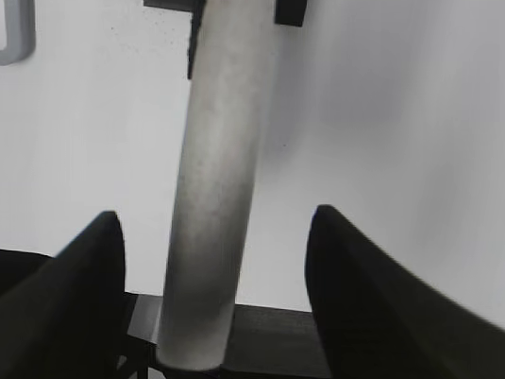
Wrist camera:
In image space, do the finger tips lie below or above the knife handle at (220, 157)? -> below
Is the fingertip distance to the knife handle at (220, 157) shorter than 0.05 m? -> yes
